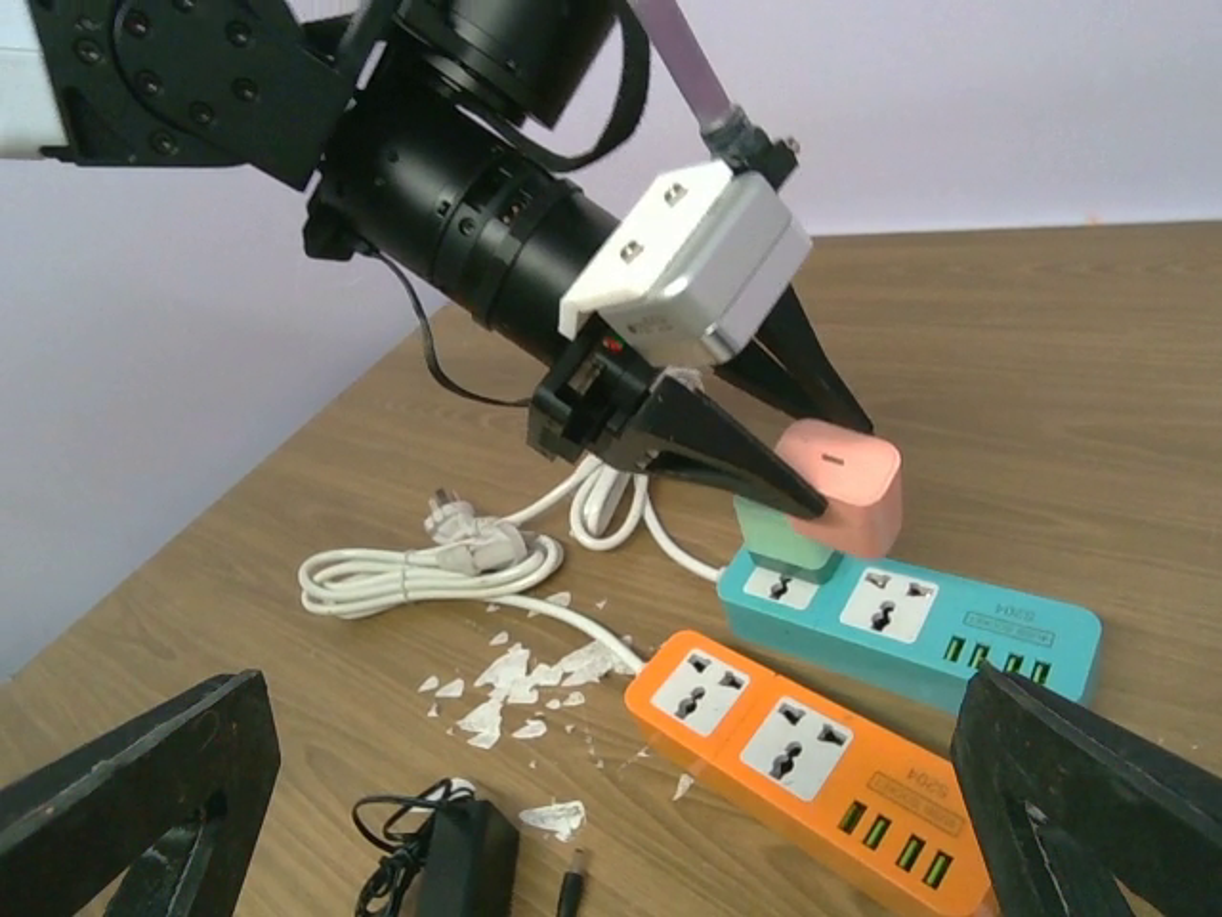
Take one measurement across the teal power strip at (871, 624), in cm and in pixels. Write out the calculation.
Real size ≈ 15.8 cm
Edge pixels: (718, 587), (1094, 678)
Size in the image = sqrt((1094 - 718)^2 + (678 - 587)^2) = 387 px
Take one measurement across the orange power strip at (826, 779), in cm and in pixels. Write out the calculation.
Real size ≈ 5.4 cm
Edge pixels: (787, 838), (866, 721)
Size in the image = sqrt((866 - 787)^2 + (838 - 721)^2) = 141 px
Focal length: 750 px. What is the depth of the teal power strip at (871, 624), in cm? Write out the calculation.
Distance = focal length * real size / size in the image = 750 * 15.8 / 387 = 30.6 cm
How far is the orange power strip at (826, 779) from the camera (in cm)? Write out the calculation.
Distance = focal length * real size / size in the image = 750 * 5.4 / 141 = 28.7 cm
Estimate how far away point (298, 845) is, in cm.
37.4
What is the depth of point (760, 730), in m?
0.302
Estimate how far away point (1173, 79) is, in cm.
48.2
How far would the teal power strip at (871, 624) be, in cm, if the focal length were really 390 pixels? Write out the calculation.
Distance = focal length * real size / size in the image = 390 * 15.8 / 387 = 15.9 cm
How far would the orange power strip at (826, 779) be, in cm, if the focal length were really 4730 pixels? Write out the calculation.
Distance = focal length * real size / size in the image = 4730 * 5.4 / 141 = 181.1 cm
